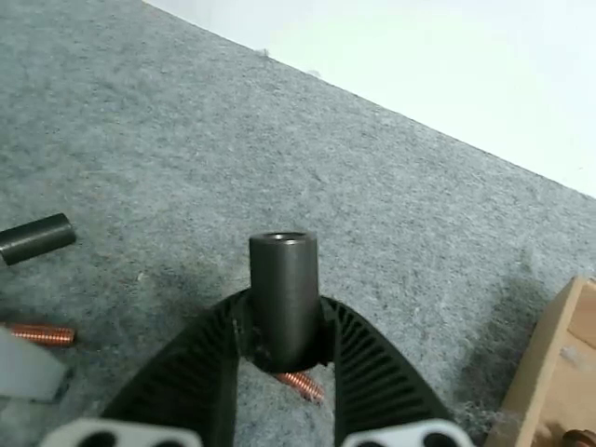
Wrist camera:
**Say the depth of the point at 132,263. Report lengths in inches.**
around 9.0 in

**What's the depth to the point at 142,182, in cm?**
around 27.5 cm

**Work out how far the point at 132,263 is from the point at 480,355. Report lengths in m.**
around 0.202 m

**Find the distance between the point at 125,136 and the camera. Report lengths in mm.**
around 305 mm

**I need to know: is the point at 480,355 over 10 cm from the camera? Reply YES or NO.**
YES

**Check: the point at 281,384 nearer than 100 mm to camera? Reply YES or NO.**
NO

